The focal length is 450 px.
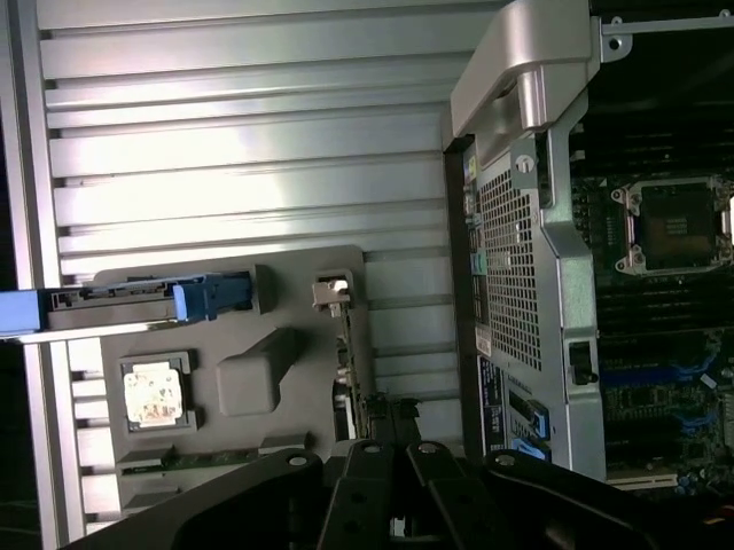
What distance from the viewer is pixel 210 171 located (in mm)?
368

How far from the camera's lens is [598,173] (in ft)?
1.152

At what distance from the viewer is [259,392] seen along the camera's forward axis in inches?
8.89

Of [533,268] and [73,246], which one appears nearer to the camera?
[533,268]

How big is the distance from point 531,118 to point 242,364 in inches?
7.24

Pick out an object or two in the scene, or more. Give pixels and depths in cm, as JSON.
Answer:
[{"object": "gpu", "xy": [344, 372], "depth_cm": 29.6}]

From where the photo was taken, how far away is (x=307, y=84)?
1.201 feet

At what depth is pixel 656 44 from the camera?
218 mm

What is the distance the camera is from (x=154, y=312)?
0.708 ft

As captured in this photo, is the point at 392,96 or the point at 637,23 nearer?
the point at 637,23

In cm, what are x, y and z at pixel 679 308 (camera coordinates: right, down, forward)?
(25.0, 2.2, 35.5)

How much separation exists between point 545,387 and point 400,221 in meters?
0.185

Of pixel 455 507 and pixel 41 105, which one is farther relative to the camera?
pixel 41 105

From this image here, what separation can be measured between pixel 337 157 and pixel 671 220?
0.270m

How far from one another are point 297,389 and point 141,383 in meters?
0.121

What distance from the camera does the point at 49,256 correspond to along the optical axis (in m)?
0.369

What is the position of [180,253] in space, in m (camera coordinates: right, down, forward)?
(-0.152, -0.022, 0.370)

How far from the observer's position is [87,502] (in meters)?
0.375
